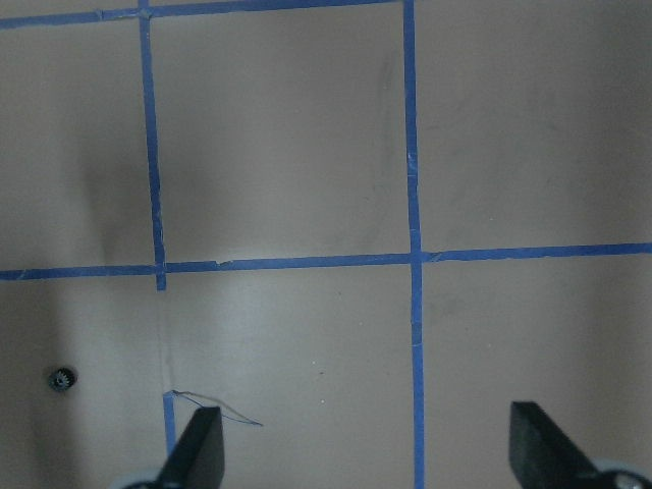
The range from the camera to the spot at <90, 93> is 44.6 cm.
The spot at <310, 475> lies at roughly 47.5 cm from the camera.
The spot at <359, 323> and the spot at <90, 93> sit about 33.6 cm from each other.
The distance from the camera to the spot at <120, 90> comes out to 44.5 cm.
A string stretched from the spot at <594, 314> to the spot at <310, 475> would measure 31.9 cm.
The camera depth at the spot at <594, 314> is 45.1 cm.
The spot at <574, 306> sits 45.1 cm from the camera.
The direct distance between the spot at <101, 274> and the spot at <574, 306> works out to 45.6 cm.
